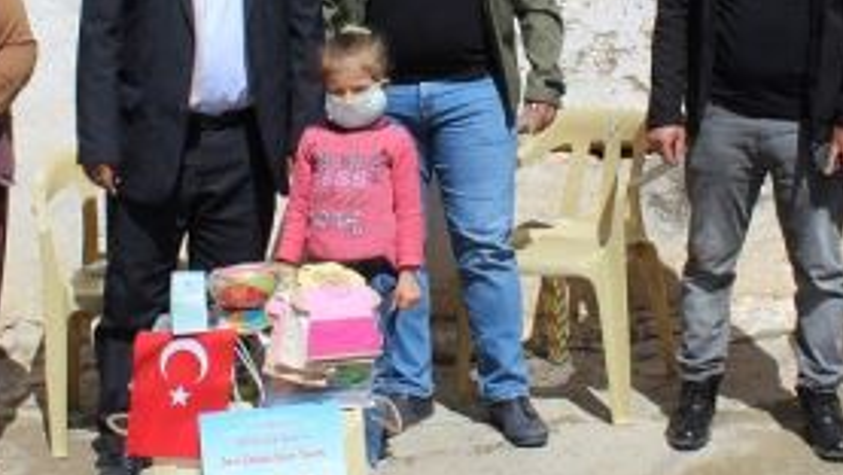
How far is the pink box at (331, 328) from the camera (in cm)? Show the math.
Endpoints: (269, 330), (381, 330)
Physical size: about 25.9 cm
Size in pixels = 381 - 269 = 112 px
Focal length: about 1940 px
Distance from the camera = focal length * physical size / size in pixels = 1940 * 25.9 / 112 = 448.6 cm
